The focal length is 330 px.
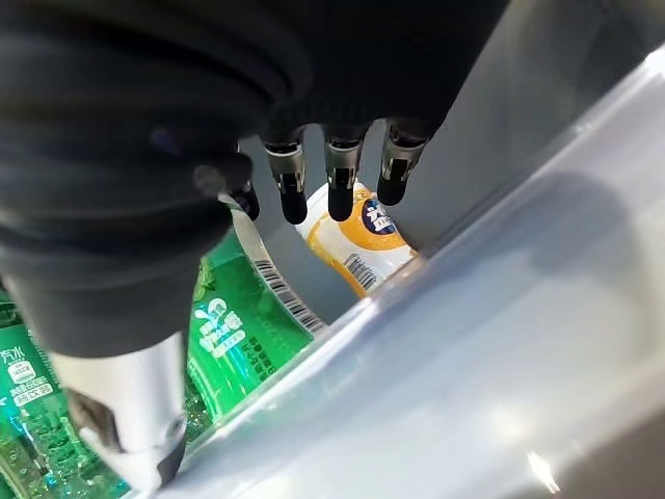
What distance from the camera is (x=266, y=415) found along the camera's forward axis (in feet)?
0.308

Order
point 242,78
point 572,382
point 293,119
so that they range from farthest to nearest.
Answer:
point 572,382, point 293,119, point 242,78

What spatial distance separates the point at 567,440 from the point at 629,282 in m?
0.077

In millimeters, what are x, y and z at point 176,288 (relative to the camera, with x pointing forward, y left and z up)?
(67, 29, -5)

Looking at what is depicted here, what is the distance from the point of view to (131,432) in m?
0.074

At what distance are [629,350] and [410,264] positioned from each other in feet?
0.272

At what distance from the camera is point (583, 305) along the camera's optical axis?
9.6 cm

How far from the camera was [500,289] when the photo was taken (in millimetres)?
87

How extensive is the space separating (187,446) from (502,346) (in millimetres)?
98

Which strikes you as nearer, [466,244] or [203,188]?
[203,188]

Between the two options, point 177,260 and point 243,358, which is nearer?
point 177,260

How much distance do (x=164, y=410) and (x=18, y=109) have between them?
0.213 feet

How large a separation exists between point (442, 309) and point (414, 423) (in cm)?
3.6

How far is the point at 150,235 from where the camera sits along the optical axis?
58 mm

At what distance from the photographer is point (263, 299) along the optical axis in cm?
12.8

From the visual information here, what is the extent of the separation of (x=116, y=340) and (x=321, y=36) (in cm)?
6.7

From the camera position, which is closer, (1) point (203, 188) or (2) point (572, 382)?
(1) point (203, 188)

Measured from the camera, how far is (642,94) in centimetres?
8.8

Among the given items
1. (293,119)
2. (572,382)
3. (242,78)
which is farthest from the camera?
(572,382)

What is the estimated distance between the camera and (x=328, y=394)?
0.092m

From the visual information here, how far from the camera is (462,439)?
4.18 inches

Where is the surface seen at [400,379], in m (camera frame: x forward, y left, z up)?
(0.091, -0.023, -0.031)

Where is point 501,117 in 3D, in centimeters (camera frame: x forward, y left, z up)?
(30.7, -17.2, 13.7)
